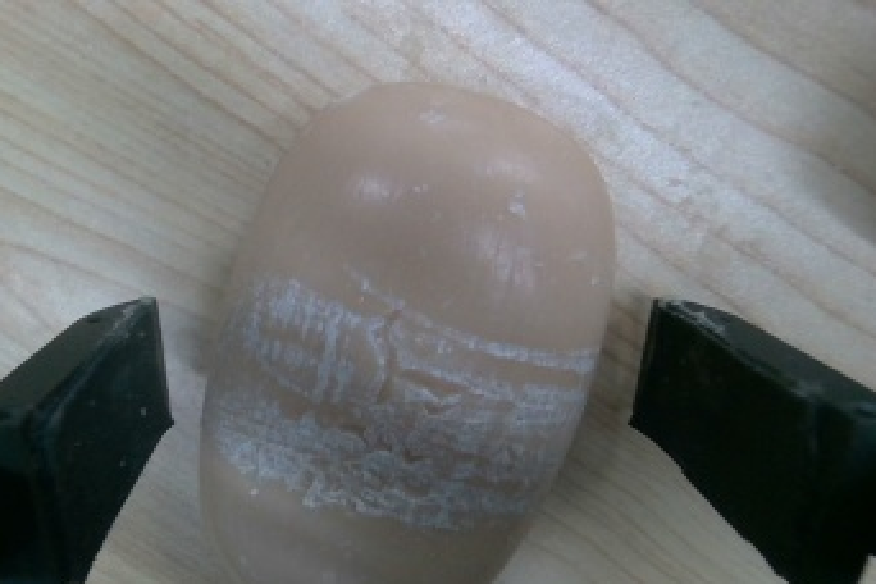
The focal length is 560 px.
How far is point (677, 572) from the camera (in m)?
0.109
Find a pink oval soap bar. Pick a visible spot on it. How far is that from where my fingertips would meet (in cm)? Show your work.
Where the fingertips would meet: at (414, 349), depth ≈ 11.2 cm
Pink oval soap bar: at (418, 300), depth ≈ 6.8 cm
Forward = object depth - fingertip depth = 6.8 - 11.2 = -4.4 cm
Right of the fingertips ≈ -0.3 cm
Down from the fingertips ≈ -0.9 cm
Distance = sqrt(forward^2 + right^2 + down^2) = sqrt((-4.4)^2 + (-0.3)^2 + (-0.9)^2) = 4.5 cm
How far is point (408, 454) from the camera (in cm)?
7.2
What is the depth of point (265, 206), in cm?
7.6
